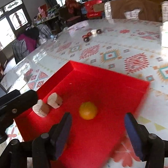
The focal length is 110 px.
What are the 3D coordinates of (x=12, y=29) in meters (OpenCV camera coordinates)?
(-3.341, -2.423, 3.827)

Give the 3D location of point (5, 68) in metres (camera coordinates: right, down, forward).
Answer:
(-3.047, -0.597, 3.472)

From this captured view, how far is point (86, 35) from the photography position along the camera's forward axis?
1.687 feet

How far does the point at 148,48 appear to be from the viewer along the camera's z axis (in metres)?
0.31

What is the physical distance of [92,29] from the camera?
1.992 feet

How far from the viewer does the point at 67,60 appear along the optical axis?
0.41m

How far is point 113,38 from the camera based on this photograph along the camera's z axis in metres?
0.43

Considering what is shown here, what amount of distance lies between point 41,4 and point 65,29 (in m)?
5.16

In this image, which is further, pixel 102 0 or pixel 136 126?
pixel 102 0

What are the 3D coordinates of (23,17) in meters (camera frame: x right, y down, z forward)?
(-2.894, -3.039, 3.916)

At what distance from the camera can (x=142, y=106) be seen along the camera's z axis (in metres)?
0.19

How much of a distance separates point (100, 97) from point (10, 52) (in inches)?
205.43

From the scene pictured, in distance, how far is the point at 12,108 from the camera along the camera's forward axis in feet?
0.31

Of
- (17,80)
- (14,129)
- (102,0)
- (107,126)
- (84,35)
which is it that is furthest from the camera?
(102,0)

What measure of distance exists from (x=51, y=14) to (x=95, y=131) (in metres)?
4.00

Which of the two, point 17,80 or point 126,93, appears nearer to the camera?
point 126,93

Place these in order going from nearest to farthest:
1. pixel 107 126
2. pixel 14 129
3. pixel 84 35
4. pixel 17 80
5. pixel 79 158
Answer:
1. pixel 79 158
2. pixel 107 126
3. pixel 14 129
4. pixel 17 80
5. pixel 84 35

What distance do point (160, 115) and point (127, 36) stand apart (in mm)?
362

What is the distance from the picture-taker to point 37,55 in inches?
23.76

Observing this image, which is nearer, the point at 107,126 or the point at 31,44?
the point at 107,126

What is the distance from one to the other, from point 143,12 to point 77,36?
0.55 metres

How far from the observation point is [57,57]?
46.5 cm

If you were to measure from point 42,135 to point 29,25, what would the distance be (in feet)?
18.40
